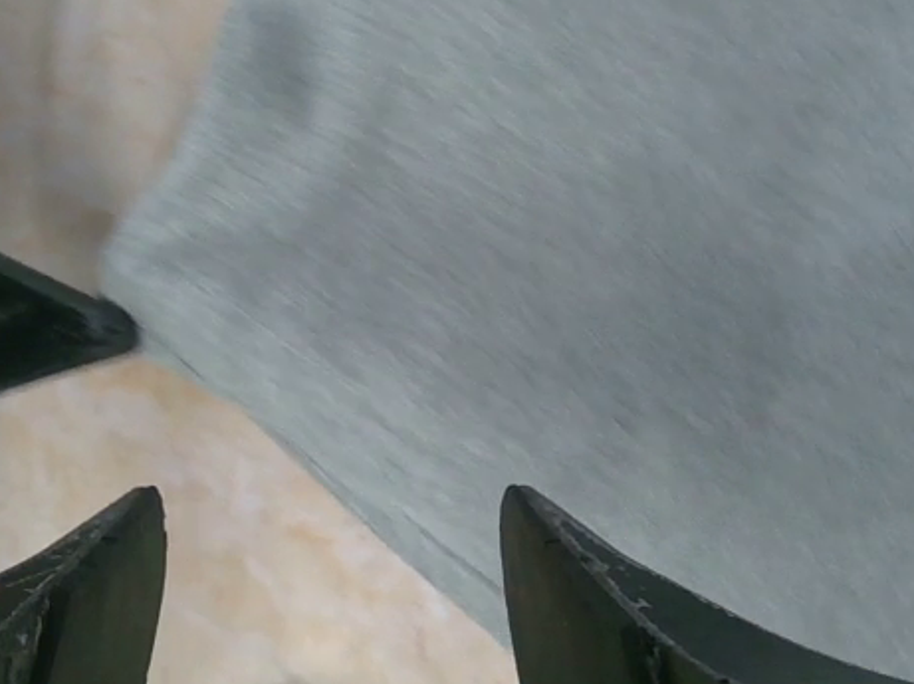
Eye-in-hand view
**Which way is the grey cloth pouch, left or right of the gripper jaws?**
Right.

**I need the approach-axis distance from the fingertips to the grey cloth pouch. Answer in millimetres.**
83 millimetres.

